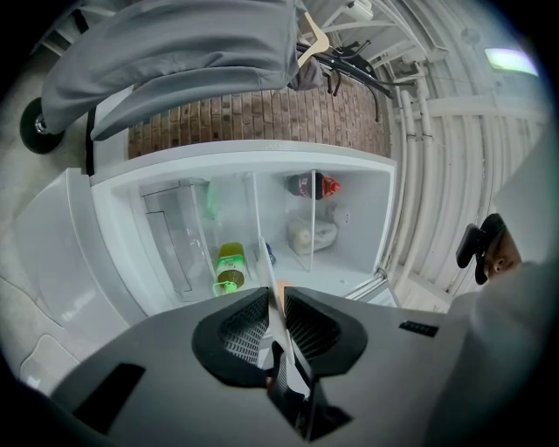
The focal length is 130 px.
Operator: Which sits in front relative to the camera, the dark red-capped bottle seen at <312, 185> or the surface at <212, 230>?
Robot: the dark red-capped bottle seen at <312, 185>
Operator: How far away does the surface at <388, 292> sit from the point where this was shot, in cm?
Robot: about 37.4 cm
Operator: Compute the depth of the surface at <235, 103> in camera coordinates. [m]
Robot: about 0.598 m
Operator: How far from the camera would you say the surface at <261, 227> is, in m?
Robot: about 0.705 m
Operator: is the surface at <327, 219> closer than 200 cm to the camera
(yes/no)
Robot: yes
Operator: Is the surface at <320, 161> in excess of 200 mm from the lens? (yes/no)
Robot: yes
